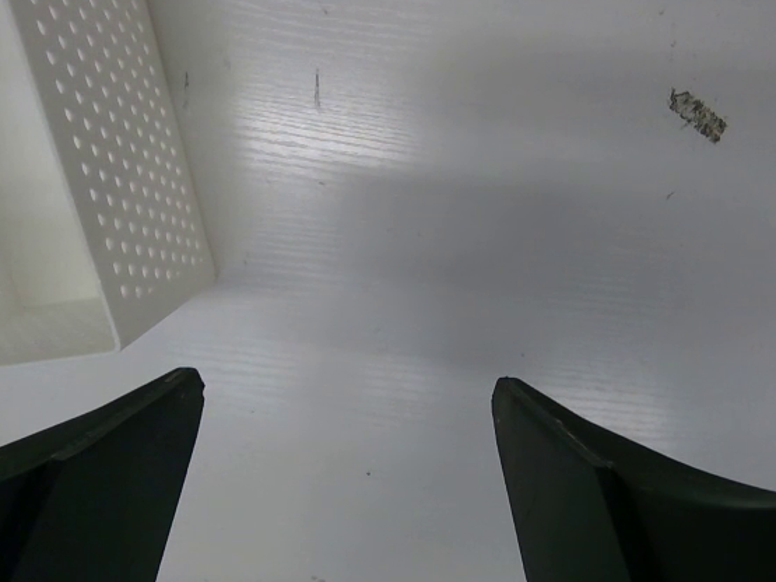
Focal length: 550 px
How far does the hand have to reach forward to get level with the small dark scuff at (x=688, y=107)? (Unit: metres) Leave out the unit.
=> 0.15
teleop check: sideways distance from claw to the small dark scuff at (x=688, y=107)? (Unit: metres)
=> 0.15 right
How much do the fingers need to go left or right to get in line with the white perforated tray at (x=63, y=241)? (Unit: metres)
=> 0.16 left
How much more forward travel do the fingers need to be level with the white perforated tray? (Unit: metres) Leave out the unit.
=> 0.14
